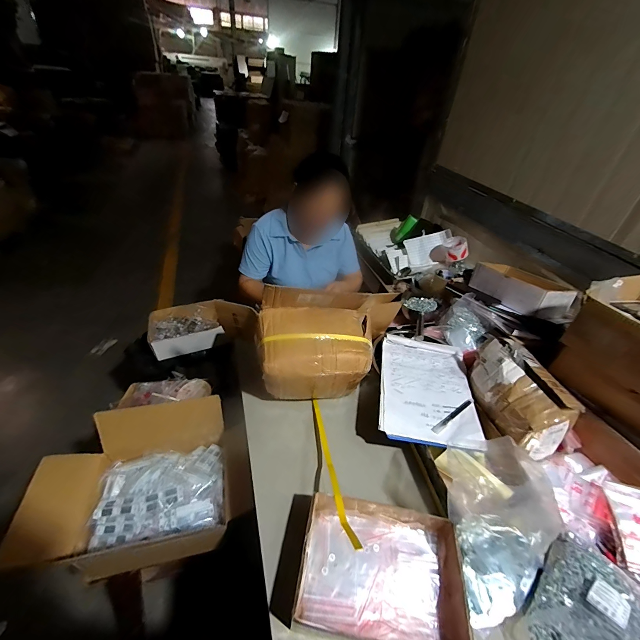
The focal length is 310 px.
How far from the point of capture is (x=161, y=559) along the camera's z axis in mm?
721

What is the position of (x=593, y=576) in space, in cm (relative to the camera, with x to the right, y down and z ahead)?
(42.7, 40.1, 49.0)

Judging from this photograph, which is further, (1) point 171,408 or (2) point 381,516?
(1) point 171,408

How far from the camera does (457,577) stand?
490 millimetres

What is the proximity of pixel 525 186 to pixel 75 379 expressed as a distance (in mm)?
2350

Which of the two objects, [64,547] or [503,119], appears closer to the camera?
[64,547]

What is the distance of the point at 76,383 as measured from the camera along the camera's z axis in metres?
1.780

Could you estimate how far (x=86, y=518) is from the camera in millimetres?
705

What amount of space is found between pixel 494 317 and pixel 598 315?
24.7cm

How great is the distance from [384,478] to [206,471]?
46.3 cm

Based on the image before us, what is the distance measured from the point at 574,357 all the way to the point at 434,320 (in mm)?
354

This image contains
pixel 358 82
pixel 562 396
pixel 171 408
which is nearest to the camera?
pixel 562 396

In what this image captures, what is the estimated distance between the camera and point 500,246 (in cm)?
117.3

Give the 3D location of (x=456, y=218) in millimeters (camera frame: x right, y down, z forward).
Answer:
(595, -441, 1361)

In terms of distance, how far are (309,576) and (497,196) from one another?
1314 mm

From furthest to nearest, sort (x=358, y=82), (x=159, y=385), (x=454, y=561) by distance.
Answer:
(x=358, y=82), (x=159, y=385), (x=454, y=561)

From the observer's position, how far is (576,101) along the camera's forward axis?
0.869 m

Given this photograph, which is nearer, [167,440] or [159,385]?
[167,440]

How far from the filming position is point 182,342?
1.188m

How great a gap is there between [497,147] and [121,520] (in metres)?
1.593

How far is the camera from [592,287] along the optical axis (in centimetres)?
65.8

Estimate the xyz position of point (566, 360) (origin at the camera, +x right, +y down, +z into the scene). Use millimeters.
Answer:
(557, 92, 708)

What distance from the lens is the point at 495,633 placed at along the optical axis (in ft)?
1.564
